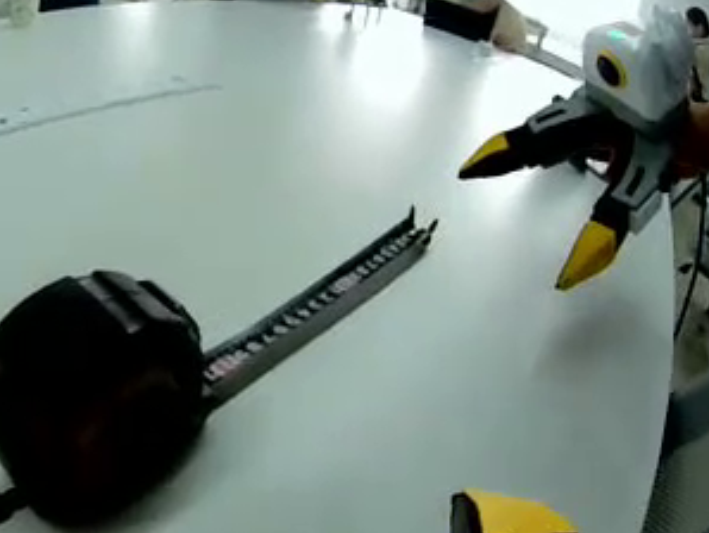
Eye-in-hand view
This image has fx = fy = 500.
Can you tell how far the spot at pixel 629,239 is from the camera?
I'd estimate 0.55 m.
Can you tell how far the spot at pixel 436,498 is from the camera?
I'd estimate 0.22 m.
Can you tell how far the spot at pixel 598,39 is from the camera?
I'd estimate 0.29 m.
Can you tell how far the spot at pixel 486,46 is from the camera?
I'd estimate 1.73 m.
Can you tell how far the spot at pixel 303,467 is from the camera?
I'd estimate 0.21 m.
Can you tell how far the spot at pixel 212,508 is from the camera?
I'd estimate 0.18 m.
